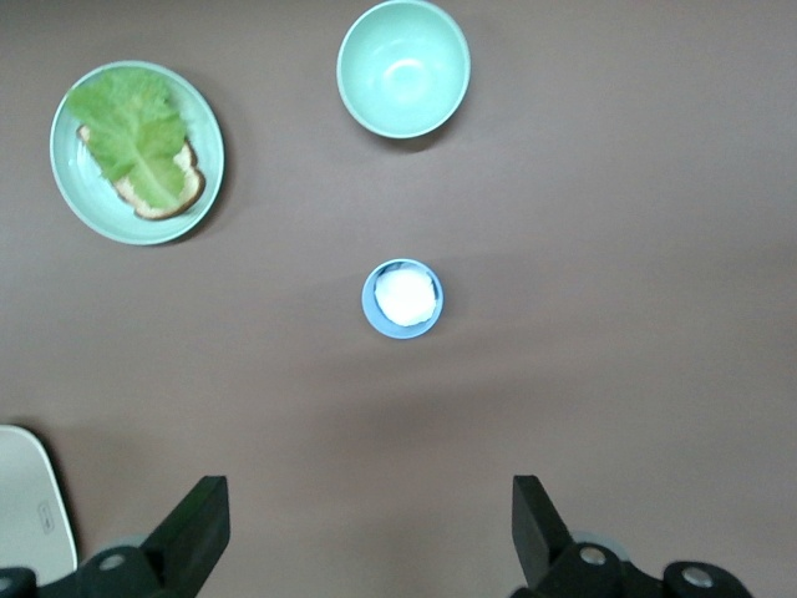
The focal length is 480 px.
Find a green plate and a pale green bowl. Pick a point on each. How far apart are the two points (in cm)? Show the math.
Green plate: pixel (87, 192), depth ≈ 55.9 cm
Pale green bowl: pixel (402, 56), depth ≈ 52.6 cm
Offset across the image ≈ 39.4 cm
Depth offset = 55.9 − 52.6 = 3.3 cm
Total distance = √(offset across the image² + depth offset²) = √(39.4² + 3.3²) = 39.5 cm
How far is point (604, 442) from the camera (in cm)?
59.3
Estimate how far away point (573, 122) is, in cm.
54.1
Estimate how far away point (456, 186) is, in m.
0.56
